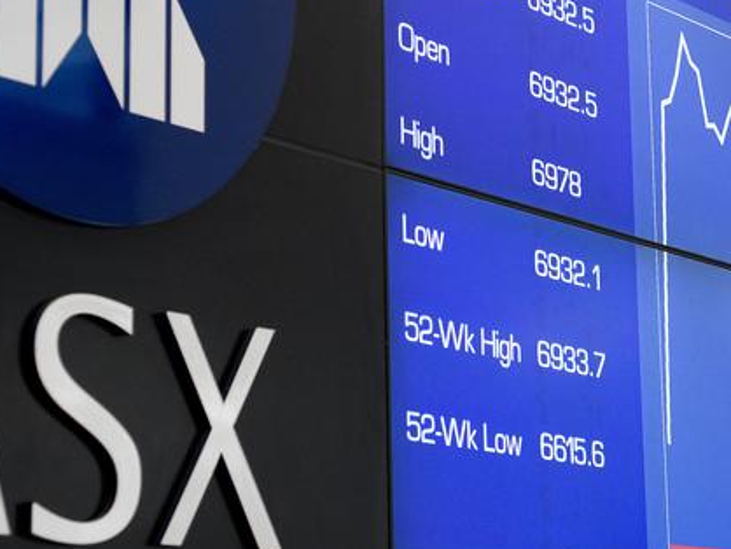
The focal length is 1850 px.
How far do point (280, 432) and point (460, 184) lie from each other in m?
0.67

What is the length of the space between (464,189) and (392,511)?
0.64 m

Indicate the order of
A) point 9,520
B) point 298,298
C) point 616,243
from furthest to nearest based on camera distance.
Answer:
point 616,243 > point 298,298 > point 9,520

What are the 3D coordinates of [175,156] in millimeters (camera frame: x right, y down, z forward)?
(-299, -186, 2916)

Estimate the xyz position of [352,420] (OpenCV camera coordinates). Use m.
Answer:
(-0.02, 0.25, 3.14)

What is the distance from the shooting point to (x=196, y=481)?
2.83 metres

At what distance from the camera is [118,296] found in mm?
2800

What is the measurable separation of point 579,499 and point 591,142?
28.9 inches

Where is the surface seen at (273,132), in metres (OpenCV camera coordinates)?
(-0.15, -0.24, 3.11)

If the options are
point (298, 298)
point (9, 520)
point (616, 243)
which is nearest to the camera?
point (9, 520)

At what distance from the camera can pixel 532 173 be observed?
11.8 feet

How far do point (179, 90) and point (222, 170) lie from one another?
0.49ft

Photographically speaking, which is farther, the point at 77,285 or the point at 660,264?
the point at 660,264

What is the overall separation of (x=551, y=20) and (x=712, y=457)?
0.98 metres

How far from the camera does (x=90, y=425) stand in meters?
2.70

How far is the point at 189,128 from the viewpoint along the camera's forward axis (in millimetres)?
2950

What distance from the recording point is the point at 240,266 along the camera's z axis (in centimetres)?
301

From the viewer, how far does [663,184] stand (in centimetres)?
395

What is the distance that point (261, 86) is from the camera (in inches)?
122

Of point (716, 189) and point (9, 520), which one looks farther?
point (716, 189)

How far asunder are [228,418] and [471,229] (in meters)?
0.74

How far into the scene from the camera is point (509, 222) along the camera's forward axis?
3.53 meters
